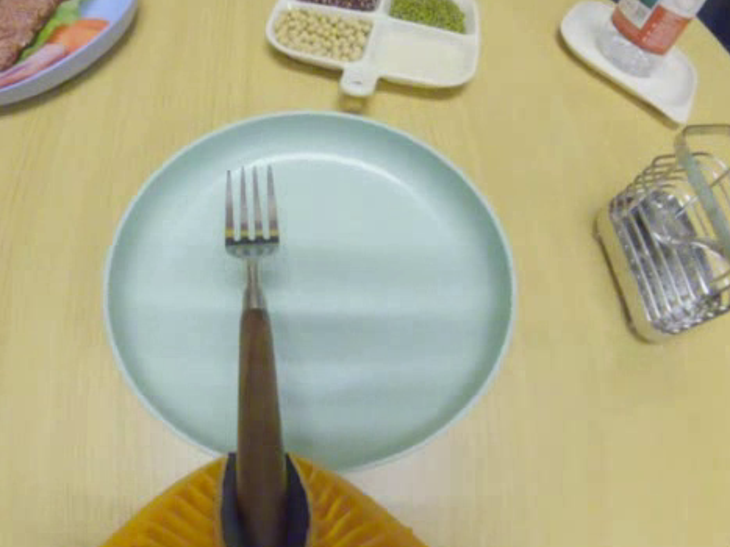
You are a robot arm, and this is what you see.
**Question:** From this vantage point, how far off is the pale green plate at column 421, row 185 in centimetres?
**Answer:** 28

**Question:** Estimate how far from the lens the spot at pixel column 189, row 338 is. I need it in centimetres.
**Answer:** 23

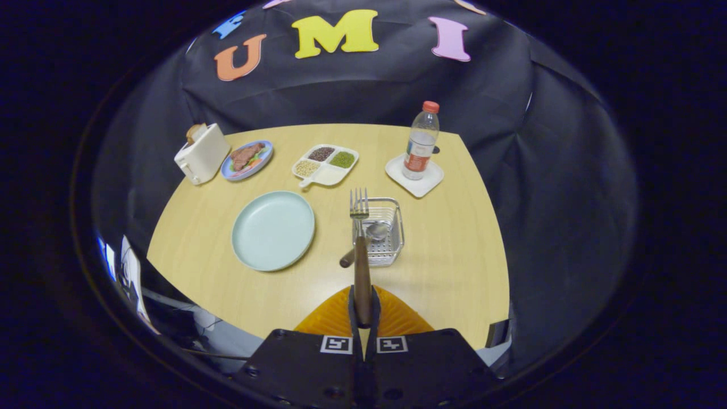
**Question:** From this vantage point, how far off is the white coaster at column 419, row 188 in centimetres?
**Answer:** 43

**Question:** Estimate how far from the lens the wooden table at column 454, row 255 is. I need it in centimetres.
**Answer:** 32

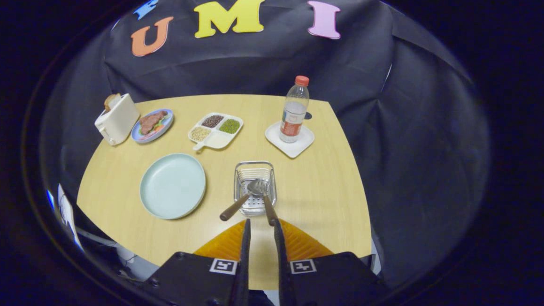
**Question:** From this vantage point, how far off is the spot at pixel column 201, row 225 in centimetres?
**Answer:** 27

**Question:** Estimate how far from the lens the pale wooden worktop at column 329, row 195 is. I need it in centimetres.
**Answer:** 35

